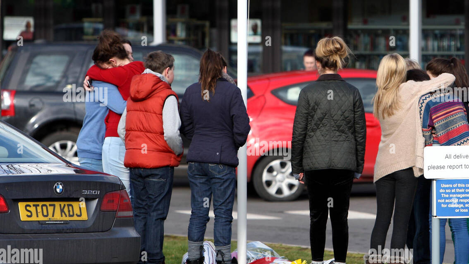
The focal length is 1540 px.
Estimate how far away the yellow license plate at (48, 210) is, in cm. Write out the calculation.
Endpoints: (18, 211), (86, 210)
Actual size ≈ 38.9 cm
Apparent size = √((86 - 18)² + (211 - 210)²) = 68 px
Distance = focal length × actual size / apparent size = 1540 × 38.9 / 68 = 881.0 cm
